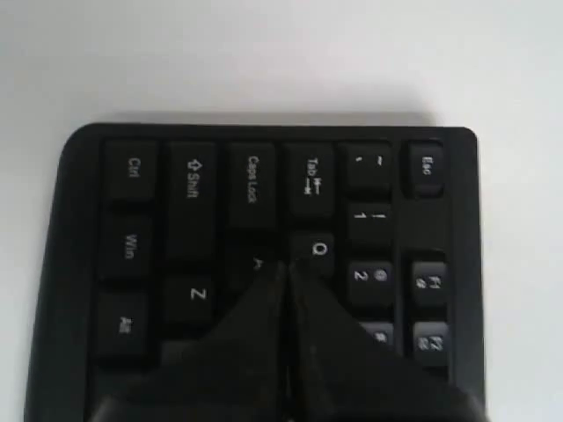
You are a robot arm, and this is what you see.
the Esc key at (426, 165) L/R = right
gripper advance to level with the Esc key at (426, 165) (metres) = 0.037
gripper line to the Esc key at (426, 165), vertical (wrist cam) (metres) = up by 0.032
